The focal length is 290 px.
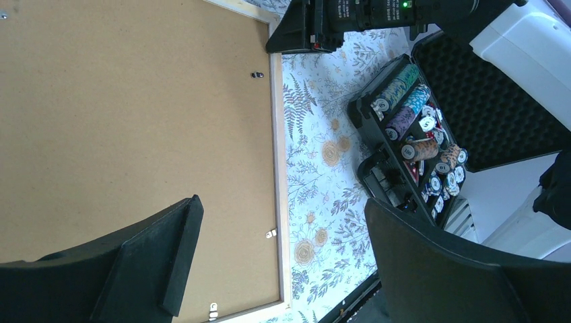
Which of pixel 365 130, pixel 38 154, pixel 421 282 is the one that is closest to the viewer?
pixel 421 282

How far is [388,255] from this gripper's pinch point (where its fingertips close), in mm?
57

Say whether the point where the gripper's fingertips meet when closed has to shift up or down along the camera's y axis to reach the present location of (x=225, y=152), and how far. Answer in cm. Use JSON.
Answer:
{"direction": "up", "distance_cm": 3.5}

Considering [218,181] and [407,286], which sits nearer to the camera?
[407,286]

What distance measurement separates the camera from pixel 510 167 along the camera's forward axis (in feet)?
2.281

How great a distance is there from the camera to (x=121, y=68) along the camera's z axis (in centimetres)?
32.3

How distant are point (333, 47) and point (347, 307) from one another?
0.414 metres

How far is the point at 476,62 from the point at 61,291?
700 millimetres

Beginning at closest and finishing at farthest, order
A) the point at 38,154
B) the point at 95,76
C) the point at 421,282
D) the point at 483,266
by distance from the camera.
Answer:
the point at 483,266
the point at 421,282
the point at 38,154
the point at 95,76

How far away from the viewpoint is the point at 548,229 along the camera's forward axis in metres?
0.348

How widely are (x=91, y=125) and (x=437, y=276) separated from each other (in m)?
0.338

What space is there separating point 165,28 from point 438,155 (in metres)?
0.562

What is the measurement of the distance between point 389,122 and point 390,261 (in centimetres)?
45.4

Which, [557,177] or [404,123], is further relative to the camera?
[404,123]

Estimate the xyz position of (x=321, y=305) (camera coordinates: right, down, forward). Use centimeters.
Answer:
(5.4, 22.0, 45.1)

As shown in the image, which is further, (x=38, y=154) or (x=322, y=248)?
(x=322, y=248)

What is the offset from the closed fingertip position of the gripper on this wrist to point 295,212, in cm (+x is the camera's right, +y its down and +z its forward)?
(1.5, 5.5, 29.4)

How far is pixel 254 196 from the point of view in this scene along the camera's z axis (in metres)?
0.403

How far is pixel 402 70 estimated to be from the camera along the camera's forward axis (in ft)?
1.861

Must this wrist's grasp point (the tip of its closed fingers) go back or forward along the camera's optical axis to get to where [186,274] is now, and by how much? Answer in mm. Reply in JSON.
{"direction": "back", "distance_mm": 20}

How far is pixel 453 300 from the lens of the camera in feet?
0.233

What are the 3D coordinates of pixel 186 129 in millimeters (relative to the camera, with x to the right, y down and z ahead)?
(-124, -44, 359)

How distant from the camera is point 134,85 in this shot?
0.329 metres

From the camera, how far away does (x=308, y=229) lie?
1.487 ft

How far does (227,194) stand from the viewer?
0.381 m

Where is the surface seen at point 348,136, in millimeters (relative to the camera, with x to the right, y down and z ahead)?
(114, -51, 535)

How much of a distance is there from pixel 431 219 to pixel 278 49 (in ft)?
1.441
